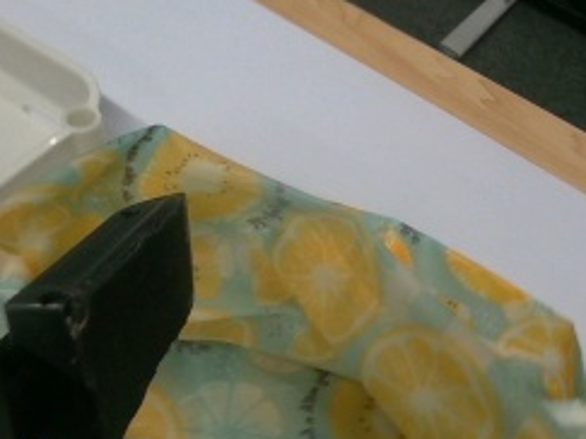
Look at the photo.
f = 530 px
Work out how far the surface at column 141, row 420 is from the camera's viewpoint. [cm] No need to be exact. 21 cm.
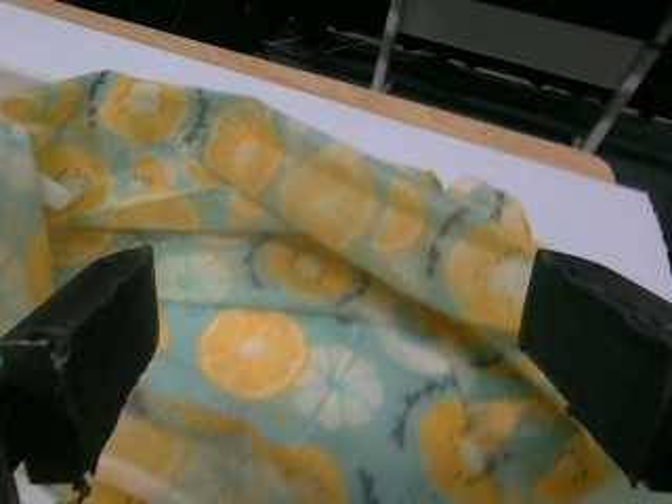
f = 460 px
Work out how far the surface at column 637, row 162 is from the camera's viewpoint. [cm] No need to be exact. 173 cm.
